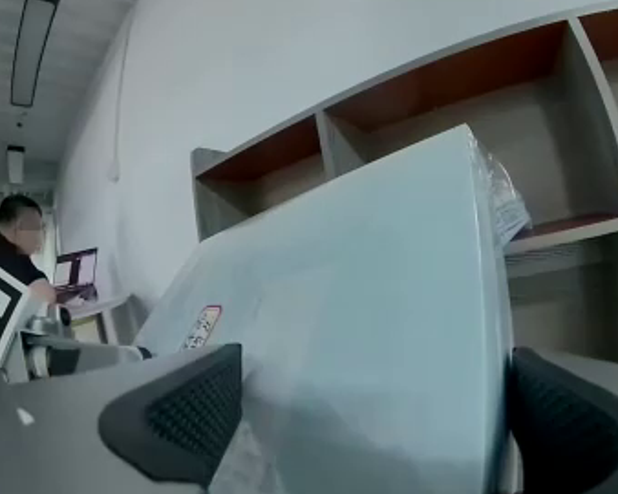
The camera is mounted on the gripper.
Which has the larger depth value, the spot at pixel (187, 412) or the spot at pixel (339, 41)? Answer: spot at pixel (339, 41)
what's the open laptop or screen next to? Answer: it's next to the person in the dark shirt, over on the left.
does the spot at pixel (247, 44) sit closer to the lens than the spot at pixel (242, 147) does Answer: No.
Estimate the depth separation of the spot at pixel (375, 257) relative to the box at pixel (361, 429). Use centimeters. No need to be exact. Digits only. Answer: 3
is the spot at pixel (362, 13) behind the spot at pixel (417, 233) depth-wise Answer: Yes.
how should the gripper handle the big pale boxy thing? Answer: hold it by its opposite sides with a steady, gentle squeeze so it doesn't slip or get dented.
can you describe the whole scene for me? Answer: a pale, smooth, boxy object fills the middle of the view, with two dark textured gripper pads near the bottom on either side of it. behind it there's a shelving unit with open compartments against a white wall. off to the left, a person sits near a screen in a room with a ceiling light.
